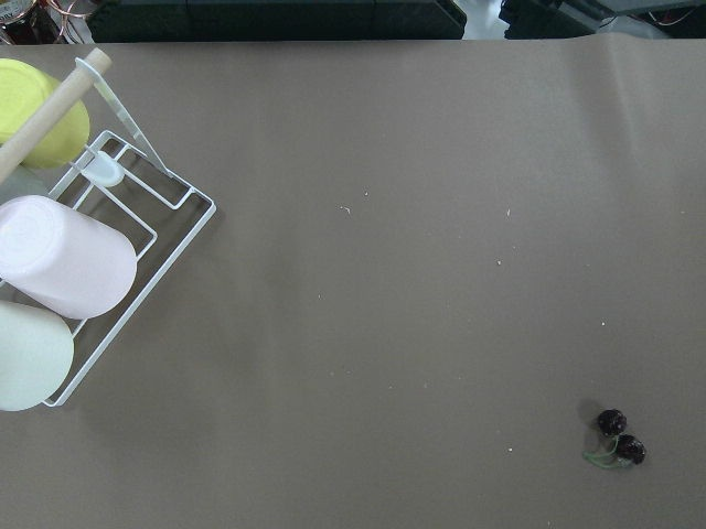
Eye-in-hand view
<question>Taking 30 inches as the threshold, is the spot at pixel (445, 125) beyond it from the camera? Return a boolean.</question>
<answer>False</answer>
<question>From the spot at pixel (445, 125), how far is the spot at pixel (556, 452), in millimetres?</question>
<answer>Around 340 millimetres.</answer>
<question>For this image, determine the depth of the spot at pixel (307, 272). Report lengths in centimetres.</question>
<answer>Around 49.2 centimetres.</answer>
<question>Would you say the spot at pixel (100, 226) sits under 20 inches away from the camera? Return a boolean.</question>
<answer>True</answer>
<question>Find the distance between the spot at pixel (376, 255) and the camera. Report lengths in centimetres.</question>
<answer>Around 50.1 centimetres.</answer>
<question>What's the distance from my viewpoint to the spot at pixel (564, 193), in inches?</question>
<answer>Around 21.0 inches.</answer>
